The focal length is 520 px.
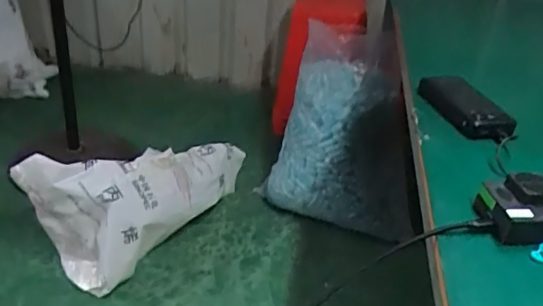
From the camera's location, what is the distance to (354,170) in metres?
1.436

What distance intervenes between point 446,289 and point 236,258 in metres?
1.018

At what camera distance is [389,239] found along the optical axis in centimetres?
148.7

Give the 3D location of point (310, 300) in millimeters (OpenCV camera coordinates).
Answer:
(99, 379, 1326)

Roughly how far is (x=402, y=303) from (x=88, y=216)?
820 mm

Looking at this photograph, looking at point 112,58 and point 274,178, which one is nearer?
point 274,178

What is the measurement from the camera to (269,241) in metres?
1.505

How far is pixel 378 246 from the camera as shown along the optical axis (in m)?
1.439

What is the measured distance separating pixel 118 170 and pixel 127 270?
309 mm

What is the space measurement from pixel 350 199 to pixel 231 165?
38.6cm

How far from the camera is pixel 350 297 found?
1.341 meters

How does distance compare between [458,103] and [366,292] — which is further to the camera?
[366,292]

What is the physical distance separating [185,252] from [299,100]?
52.0 cm

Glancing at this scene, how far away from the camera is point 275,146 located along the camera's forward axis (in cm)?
176.0

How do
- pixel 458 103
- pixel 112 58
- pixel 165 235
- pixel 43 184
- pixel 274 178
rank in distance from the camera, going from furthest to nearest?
pixel 112 58
pixel 274 178
pixel 165 235
pixel 43 184
pixel 458 103

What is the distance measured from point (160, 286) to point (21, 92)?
48.61 inches

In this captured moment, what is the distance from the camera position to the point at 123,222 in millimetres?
1271

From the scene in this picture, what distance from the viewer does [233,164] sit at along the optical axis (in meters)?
1.601

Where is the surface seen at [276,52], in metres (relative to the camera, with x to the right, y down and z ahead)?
(0.021, -0.426, 2.191)

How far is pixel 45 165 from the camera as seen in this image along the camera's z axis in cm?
126.4

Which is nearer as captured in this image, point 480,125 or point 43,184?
point 480,125

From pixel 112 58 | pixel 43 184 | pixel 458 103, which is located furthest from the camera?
pixel 112 58

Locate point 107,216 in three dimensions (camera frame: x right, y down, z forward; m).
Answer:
(-0.404, 0.156, 1.272)
